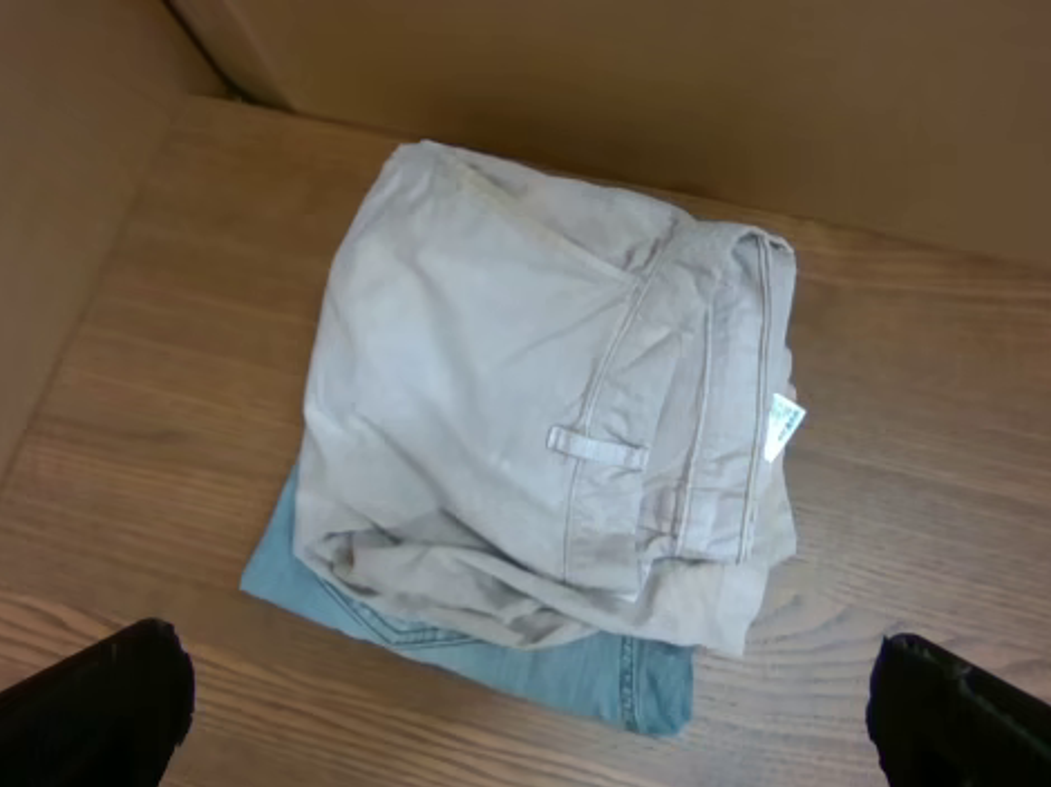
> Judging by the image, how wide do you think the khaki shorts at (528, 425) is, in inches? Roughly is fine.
11in
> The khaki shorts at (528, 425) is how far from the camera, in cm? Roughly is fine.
40cm
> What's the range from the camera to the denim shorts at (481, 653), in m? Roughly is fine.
0.40m
